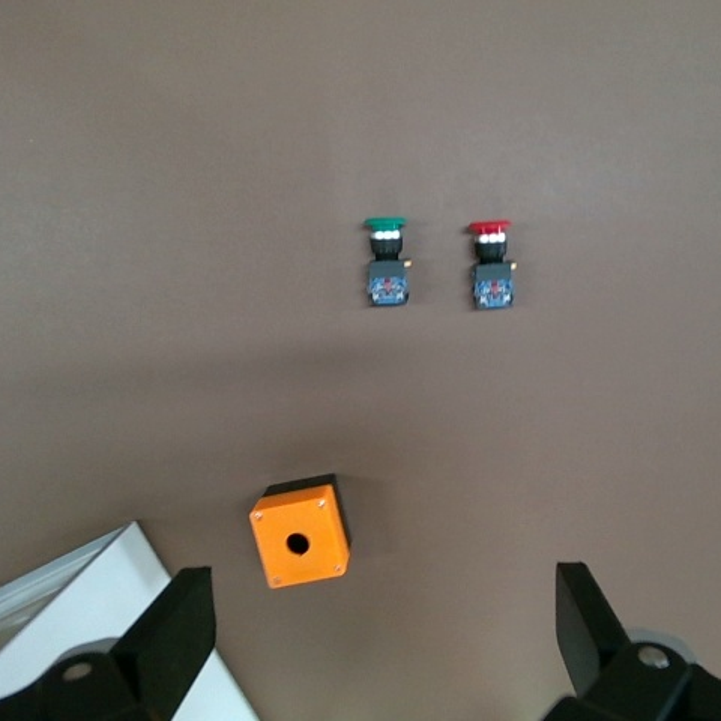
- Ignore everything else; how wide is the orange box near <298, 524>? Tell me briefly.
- Edge to edge, the orange box near <298, 524> spans 0.082 m.
